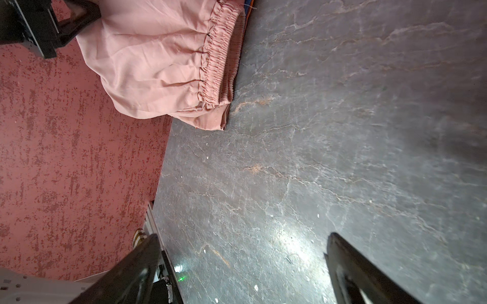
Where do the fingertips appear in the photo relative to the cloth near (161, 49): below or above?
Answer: Below
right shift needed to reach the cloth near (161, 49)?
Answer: No
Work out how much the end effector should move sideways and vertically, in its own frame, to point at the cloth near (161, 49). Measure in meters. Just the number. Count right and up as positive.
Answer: (-0.121, 0.097)
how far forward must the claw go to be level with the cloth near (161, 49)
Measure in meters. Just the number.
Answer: 0.247
